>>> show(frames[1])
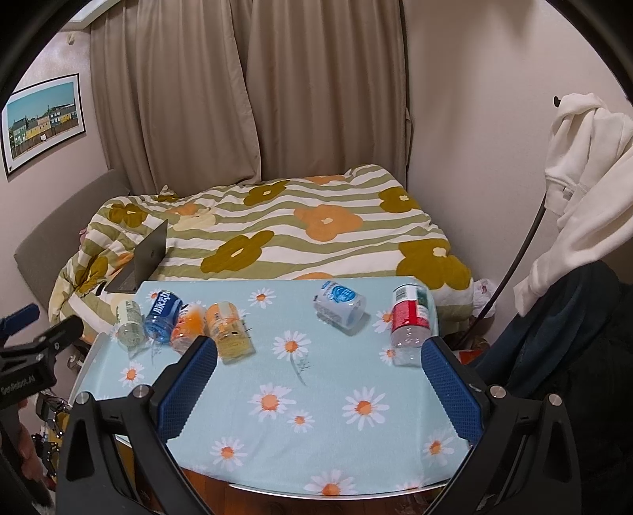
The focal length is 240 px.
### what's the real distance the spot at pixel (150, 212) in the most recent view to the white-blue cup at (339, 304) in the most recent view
about 1.314 meters

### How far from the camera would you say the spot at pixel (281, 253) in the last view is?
about 0.847 meters

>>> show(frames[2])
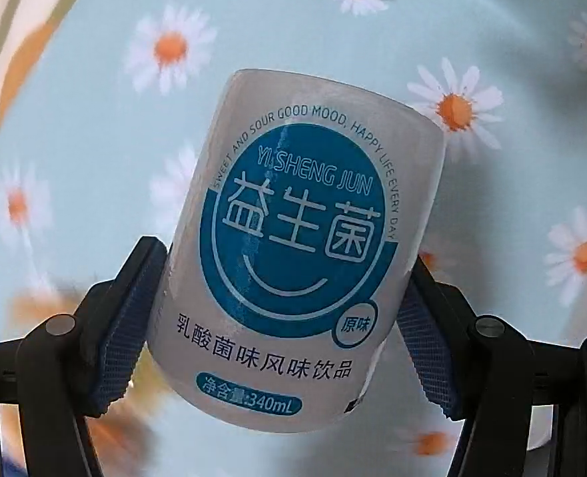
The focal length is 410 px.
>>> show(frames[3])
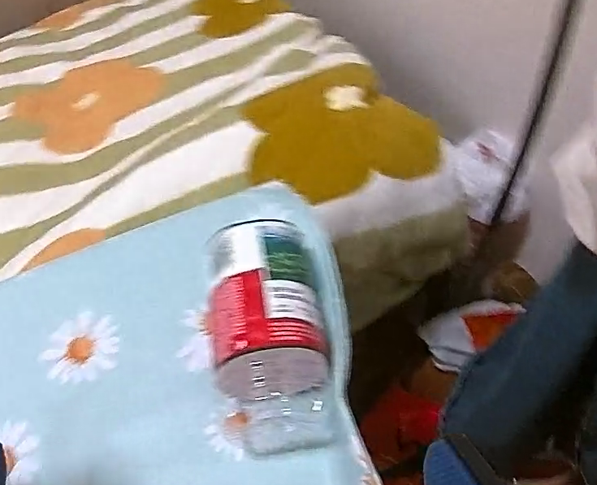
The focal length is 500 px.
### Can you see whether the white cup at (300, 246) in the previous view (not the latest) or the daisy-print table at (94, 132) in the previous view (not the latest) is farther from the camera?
the daisy-print table

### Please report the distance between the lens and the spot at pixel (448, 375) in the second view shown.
about 0.075 meters

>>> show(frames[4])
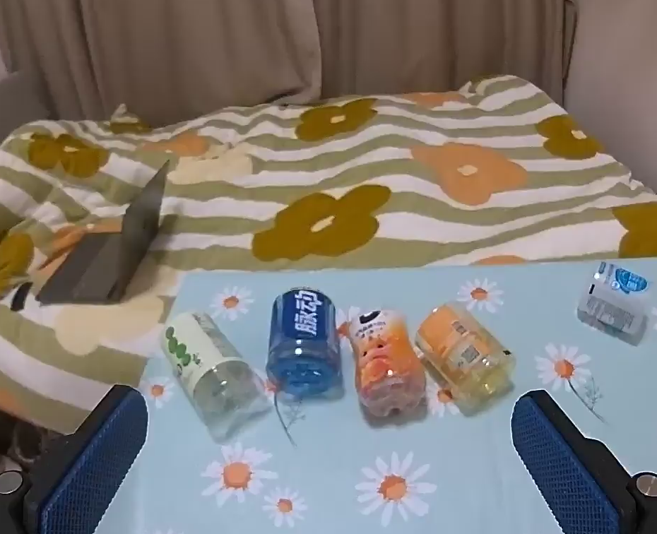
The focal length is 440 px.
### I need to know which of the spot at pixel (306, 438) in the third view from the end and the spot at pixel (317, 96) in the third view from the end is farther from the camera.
the spot at pixel (306, 438) in the third view from the end

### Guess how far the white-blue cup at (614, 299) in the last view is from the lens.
about 0.383 meters

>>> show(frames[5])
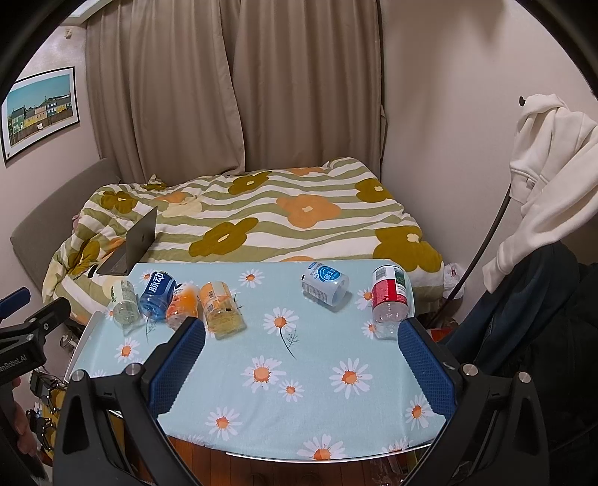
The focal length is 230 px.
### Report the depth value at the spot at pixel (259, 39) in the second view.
about 0.229 meters

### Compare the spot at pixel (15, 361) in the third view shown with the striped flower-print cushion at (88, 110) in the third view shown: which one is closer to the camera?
the spot at pixel (15, 361) in the third view shown

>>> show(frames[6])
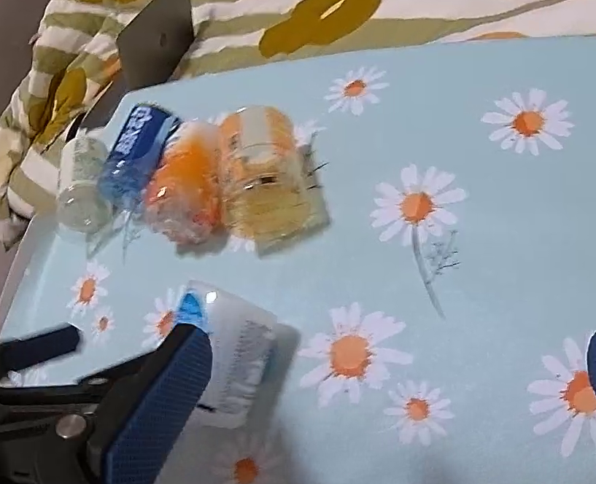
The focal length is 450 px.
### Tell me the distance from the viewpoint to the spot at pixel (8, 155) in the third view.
about 0.732 meters

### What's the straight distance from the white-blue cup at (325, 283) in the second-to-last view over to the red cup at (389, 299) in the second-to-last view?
about 0.112 meters

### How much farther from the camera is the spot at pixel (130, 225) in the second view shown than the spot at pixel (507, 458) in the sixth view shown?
0.038 meters

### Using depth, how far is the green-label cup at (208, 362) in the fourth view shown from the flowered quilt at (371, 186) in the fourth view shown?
about 0.683 meters

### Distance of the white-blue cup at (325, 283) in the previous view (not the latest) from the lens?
about 0.392 meters

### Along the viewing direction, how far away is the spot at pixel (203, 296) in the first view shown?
about 0.488 meters

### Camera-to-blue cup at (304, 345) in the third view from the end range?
about 0.373 meters

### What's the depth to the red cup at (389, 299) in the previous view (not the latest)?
about 0.350 meters

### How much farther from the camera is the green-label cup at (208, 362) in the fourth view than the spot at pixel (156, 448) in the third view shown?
0.090 meters

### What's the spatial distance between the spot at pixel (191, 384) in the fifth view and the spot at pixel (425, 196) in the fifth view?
about 1.194 meters

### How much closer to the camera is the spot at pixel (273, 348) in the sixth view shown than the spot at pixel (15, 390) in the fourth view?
0.427 meters

